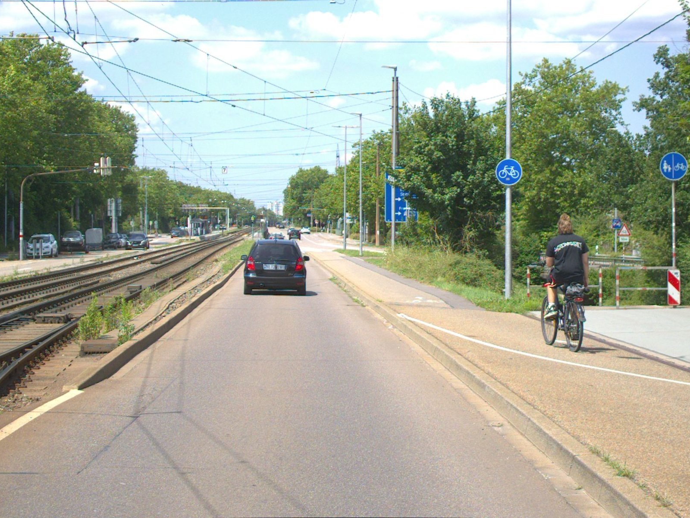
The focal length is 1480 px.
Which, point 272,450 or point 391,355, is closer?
point 272,450

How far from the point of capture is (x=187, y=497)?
335 inches

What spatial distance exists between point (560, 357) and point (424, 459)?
8.31 m

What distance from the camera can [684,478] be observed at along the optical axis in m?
8.70

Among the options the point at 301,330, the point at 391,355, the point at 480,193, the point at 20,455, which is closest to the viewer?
the point at 20,455

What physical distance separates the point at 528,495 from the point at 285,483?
4.83ft

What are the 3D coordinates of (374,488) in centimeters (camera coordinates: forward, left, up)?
(900, -18, -139)

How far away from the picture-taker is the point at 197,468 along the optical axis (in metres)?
9.65

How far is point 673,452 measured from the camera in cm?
986

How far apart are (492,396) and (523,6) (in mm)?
20767

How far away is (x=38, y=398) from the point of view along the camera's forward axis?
14077 mm

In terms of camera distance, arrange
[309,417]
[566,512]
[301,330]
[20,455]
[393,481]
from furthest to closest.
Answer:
[301,330] → [309,417] → [20,455] → [393,481] → [566,512]

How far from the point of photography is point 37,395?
14.4 meters

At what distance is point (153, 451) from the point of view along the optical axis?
10.4m

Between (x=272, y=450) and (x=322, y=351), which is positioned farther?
(x=322, y=351)

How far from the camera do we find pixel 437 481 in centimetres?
916

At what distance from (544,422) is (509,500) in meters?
2.88

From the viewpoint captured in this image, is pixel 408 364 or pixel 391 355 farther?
pixel 391 355

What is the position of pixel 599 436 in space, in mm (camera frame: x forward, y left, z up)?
(10506, -1807, -1249)

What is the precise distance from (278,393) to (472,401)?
1.99 m

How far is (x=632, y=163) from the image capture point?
4490cm

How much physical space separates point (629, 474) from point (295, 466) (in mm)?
2259

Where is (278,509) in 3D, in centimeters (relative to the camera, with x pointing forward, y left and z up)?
(813, 37, -137)
